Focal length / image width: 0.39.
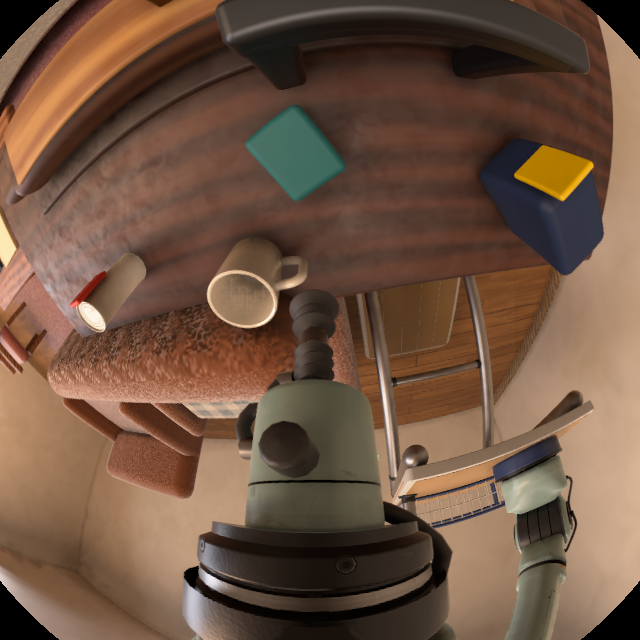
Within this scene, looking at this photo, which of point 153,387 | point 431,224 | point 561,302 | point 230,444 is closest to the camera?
point 431,224

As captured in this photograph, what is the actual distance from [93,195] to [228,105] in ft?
0.852

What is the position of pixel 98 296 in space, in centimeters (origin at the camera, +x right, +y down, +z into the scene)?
(-29.9, -3.2, 24.1)

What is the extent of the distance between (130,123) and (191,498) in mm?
3414

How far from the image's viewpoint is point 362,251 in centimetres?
33.8

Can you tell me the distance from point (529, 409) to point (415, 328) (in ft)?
5.015

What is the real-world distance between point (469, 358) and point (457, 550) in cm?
185.4

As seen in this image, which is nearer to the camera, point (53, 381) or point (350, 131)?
point (350, 131)

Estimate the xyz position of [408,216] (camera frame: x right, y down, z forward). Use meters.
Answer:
(0.119, -0.139, 0.300)

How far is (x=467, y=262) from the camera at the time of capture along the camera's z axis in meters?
0.345

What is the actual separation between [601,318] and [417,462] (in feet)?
4.837

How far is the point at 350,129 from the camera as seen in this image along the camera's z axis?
22.6 cm

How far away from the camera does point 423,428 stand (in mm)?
2378

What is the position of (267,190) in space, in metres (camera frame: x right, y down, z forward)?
(-0.065, -0.161, 0.276)

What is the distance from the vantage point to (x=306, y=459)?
46 mm

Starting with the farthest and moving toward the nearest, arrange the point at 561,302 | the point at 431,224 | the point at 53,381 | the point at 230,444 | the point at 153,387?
1. the point at 230,444
2. the point at 561,302
3. the point at 53,381
4. the point at 153,387
5. the point at 431,224

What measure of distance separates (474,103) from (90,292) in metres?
0.560

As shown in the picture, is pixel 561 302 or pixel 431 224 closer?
pixel 431 224

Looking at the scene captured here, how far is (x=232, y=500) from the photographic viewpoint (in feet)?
7.084

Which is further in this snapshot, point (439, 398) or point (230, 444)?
point (230, 444)

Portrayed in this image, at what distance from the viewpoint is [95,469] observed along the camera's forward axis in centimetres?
246.9

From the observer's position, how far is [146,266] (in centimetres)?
33.9

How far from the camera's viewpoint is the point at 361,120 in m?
0.218
